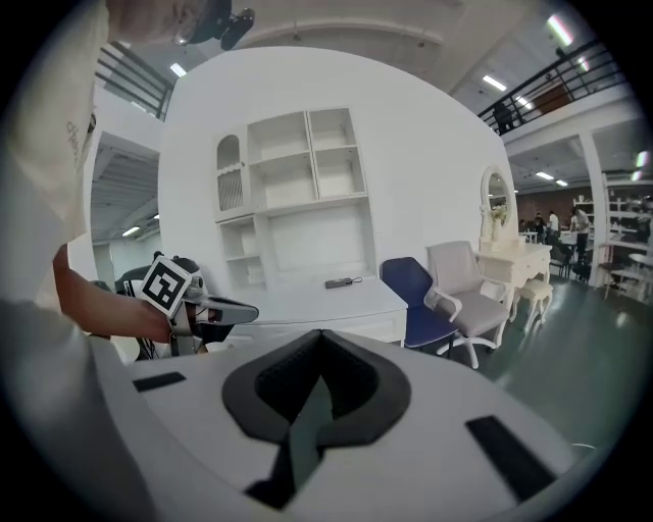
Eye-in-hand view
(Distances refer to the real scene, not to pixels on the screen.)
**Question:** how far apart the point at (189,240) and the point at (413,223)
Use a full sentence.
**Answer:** The real-world distance between the point at (189,240) and the point at (413,223) is approximately 76.5 inches.

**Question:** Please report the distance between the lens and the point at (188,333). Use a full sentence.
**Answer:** Looking through the camera, the point at (188,333) is about 7.4 inches away.

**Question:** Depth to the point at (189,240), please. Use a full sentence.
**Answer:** Judging by eye, the point at (189,240) is 45.3 inches from the camera.

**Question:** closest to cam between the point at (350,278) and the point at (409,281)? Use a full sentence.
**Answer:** Of the two, the point at (350,278) and the point at (409,281), the one nearest the camera is the point at (350,278).

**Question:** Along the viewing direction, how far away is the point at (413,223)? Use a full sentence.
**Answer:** Measured from the camera, the point at (413,223) is 42.7 inches away.

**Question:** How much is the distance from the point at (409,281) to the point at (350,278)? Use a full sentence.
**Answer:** The actual distance between the point at (409,281) and the point at (350,278) is close to 20.2 inches.

